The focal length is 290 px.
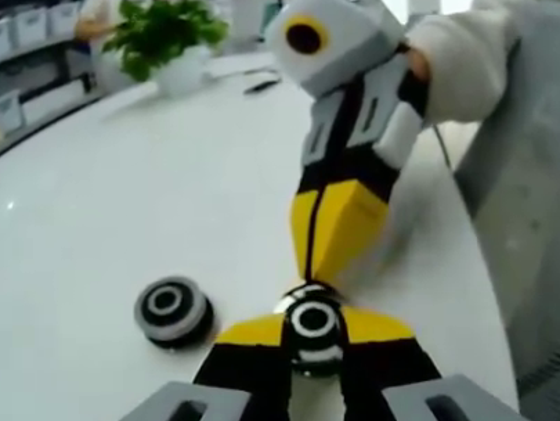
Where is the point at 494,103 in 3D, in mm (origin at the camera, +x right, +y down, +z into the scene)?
(179, -86, 186)

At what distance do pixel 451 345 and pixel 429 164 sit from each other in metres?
0.199

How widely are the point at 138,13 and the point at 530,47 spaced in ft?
2.814

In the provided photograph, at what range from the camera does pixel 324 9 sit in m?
0.136

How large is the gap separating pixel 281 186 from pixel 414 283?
14.9cm

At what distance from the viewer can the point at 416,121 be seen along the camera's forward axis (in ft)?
0.444

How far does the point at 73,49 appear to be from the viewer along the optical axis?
1.997m

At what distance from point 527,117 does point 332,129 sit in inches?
7.10

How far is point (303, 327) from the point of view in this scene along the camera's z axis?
4.95 inches

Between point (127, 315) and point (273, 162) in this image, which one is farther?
point (273, 162)

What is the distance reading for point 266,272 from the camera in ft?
0.596

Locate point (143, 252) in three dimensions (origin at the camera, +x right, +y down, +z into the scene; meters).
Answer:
(-0.105, 0.034, 0.208)

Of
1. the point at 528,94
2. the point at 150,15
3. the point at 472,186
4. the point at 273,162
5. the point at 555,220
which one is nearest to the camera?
the point at 555,220

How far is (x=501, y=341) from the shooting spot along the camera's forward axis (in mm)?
109

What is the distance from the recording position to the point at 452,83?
173mm

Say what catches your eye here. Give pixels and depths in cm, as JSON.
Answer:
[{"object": "potted plant", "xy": [159, 40], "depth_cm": 61.6}, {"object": "wheel", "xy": [313, 320], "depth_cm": 12.9}]

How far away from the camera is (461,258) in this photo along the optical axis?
162 mm

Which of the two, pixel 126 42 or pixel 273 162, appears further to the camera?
pixel 126 42
